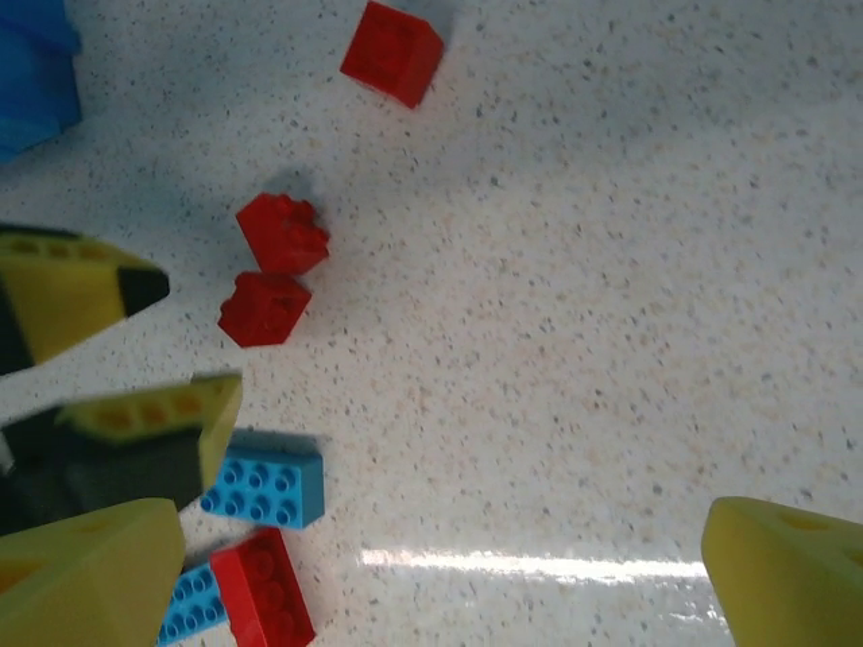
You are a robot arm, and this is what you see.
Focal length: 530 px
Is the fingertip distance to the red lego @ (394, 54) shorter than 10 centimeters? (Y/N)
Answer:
N
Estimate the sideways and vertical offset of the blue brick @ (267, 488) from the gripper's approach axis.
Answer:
left by 8.4 centimeters / down by 11.3 centimeters
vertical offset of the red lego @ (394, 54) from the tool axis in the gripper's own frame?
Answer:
up by 7.8 centimeters
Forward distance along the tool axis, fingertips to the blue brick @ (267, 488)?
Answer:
13.0 centimeters
